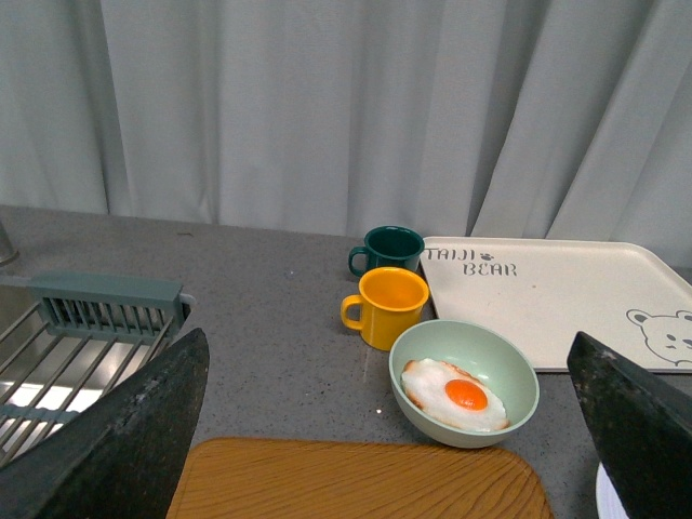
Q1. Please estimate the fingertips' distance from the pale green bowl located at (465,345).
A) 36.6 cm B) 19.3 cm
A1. A)

